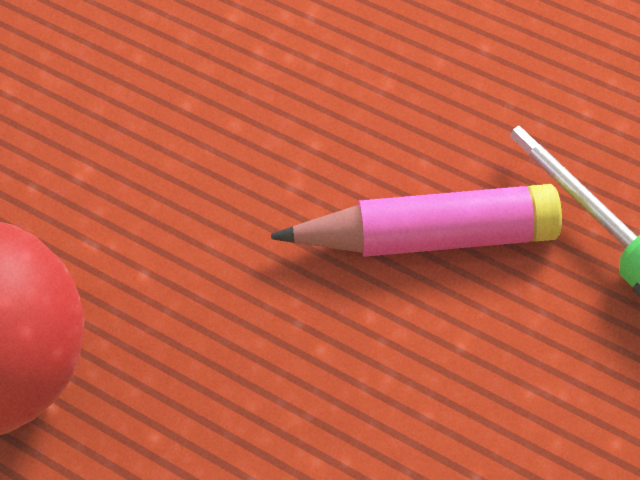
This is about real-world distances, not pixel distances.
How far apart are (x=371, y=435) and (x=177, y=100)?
0.142 m

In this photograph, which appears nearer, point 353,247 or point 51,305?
point 51,305

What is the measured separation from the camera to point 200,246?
40.5cm

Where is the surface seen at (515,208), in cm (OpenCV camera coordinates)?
(6.1, -1.0, 39.1)

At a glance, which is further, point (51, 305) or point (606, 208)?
point (606, 208)

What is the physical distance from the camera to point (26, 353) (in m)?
0.334

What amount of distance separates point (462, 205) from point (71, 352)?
12.9 centimetres

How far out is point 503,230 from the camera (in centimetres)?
39.2

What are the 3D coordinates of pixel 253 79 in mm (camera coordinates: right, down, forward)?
(-24, -57, 442)

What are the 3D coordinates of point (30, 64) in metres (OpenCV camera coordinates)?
(-0.104, -0.063, 0.447)

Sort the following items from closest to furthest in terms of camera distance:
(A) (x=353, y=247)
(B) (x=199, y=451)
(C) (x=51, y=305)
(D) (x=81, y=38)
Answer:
(C) (x=51, y=305)
(B) (x=199, y=451)
(A) (x=353, y=247)
(D) (x=81, y=38)

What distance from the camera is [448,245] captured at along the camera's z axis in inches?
15.52

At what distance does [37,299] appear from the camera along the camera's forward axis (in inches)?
13.32

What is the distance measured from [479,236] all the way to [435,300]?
24mm

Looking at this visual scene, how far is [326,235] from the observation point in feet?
1.287

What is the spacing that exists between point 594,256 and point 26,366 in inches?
7.17

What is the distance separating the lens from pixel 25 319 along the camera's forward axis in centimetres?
33.4

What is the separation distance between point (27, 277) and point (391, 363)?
0.373ft

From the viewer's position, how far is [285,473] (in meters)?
0.364

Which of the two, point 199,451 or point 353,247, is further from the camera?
point 353,247

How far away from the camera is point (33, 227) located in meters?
0.410

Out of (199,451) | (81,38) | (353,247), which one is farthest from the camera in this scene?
(81,38)
